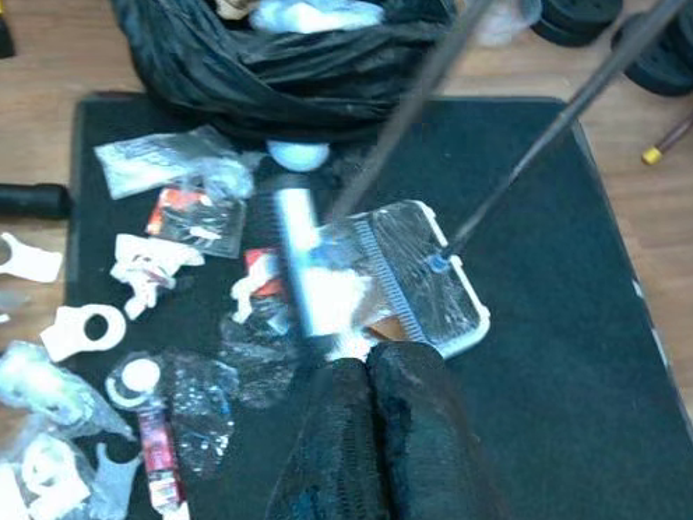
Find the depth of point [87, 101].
approximately 34.1 inches
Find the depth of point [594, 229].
approximately 36.8 inches
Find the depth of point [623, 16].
approximately 46.1 inches
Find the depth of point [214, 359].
approximately 28.5 inches
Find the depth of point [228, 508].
approximately 25.9 inches
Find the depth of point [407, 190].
approximately 35.1 inches
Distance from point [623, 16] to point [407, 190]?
approximately 26.4 inches
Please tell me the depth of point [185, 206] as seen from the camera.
approximately 31.6 inches
